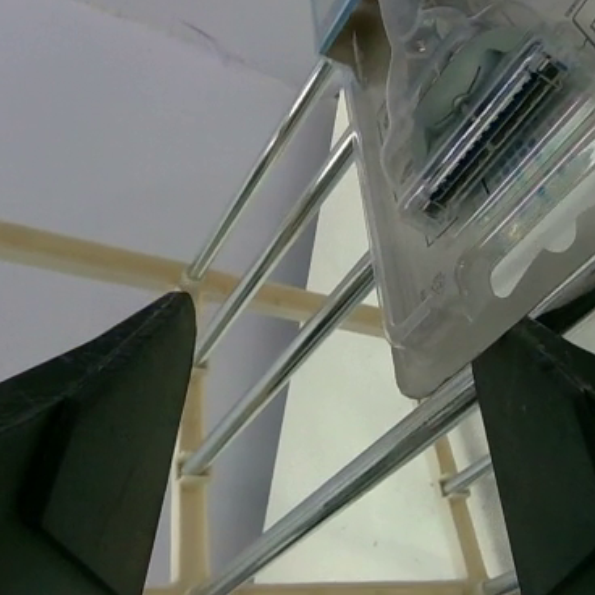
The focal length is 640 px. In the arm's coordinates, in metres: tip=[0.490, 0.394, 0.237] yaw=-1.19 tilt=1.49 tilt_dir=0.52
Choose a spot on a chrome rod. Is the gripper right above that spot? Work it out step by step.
Chrome rod: at (359, 280)
Going straight down, the gripper lands at: (434, 325)
Gap right in the picture ~ -0.040 m
Gap up in the picture ~ 0.030 m
Picture right, in the arm's axes = (cos(yaw), sin(yaw)) = (cos(-1.19), sin(-1.19)) = (0.372, -0.928)
Picture up, in the arm's axes = (-sin(yaw), cos(yaw)) = (0.928, 0.372)
Move = gap right * picture right + gap up * picture up = -0.040 * (0.372, -0.928) + 0.030 * (0.928, 0.372) = (0.013, 0.048) m
New position = tip + move = (0.490, 0.394) + (0.013, 0.048) = (0.503, 0.442) m
Length of the move = sqrt(0.013**2 + 0.048**2) = 0.050 m
Lined up (within 0.02 m)? 0.050 >= 0.02, so no
